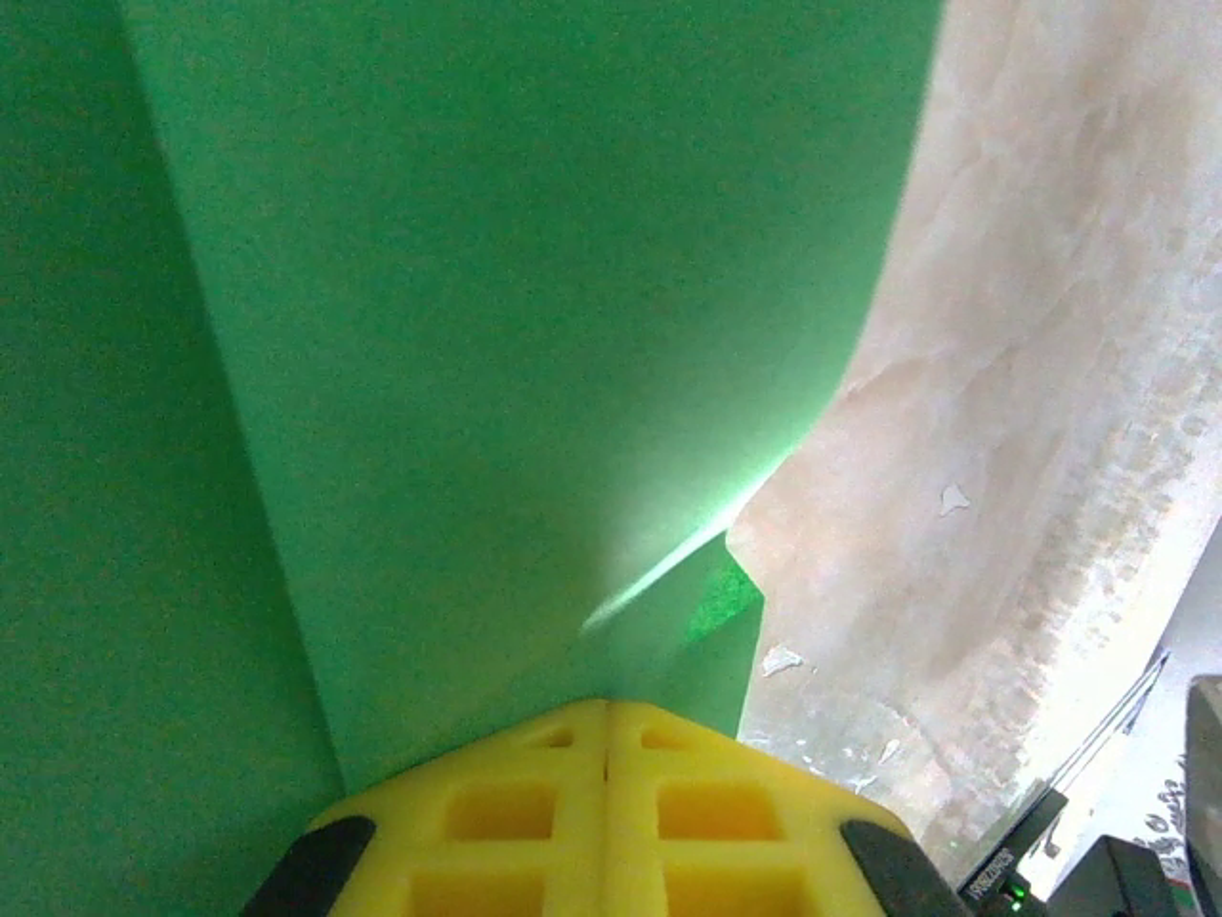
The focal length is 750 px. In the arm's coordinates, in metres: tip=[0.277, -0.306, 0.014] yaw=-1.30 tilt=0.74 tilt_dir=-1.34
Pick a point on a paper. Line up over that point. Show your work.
Paper: at (516, 344)
Going straight down, the gripper lands at: (604, 739)
Offset right in the image ≈ -0.012 m
Offset up in the image ≈ 0.054 m
Image right, in the arm's axes = (cos(yaw), sin(yaw)) = (cos(-1.30), sin(-1.30)) = (0.267, -0.964)
Image up, in the arm's axes = (-sin(yaw), cos(yaw)) = (0.964, 0.267)
Move = offset right × image right + offset up × image up = -0.012 × (0.267, -0.964) + 0.054 × (0.964, 0.267) = (0.049, 0.026) m
Target = tip + move = (0.277, -0.306) + (0.049, 0.026) = (0.326, -0.280) m
Length of the move = √(0.049² + 0.026²) = 0.055 m
Lined up already (within 0.02 m)? 0.055 ≥ 0.02, so no
